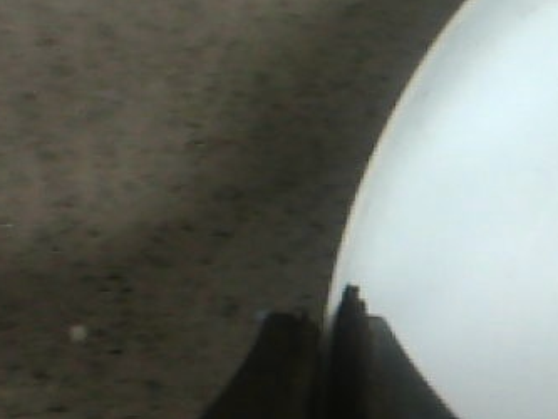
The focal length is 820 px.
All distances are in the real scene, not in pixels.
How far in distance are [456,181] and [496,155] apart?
0.010 metres

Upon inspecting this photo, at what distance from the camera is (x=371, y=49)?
23.9 centimetres

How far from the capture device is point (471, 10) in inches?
6.08

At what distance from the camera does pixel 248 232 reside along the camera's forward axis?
0.724 ft

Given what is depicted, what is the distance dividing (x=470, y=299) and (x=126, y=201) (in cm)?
9.6

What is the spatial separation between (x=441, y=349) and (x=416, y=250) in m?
0.020

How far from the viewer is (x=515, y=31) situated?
0.159 meters

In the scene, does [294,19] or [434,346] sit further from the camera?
[294,19]

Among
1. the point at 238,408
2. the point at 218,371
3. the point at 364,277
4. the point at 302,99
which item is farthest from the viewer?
the point at 302,99

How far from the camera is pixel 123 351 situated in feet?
0.683

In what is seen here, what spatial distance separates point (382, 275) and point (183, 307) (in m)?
0.074

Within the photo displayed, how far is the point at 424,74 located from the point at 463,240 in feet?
0.111

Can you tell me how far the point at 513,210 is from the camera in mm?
164

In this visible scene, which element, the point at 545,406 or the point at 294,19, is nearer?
the point at 545,406

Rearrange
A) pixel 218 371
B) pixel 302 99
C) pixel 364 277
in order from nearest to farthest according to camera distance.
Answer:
pixel 364 277, pixel 218 371, pixel 302 99

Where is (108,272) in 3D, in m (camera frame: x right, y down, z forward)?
(-0.043, 0.016, 0.211)

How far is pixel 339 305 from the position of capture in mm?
132

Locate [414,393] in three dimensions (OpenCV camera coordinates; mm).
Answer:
(16, 21, 95)

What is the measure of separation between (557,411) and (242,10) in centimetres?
13.6

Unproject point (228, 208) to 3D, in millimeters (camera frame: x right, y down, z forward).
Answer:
(-13, 0, 221)

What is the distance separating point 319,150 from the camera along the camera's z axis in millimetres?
230

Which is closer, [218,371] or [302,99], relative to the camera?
[218,371]

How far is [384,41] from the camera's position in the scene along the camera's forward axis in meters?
0.241
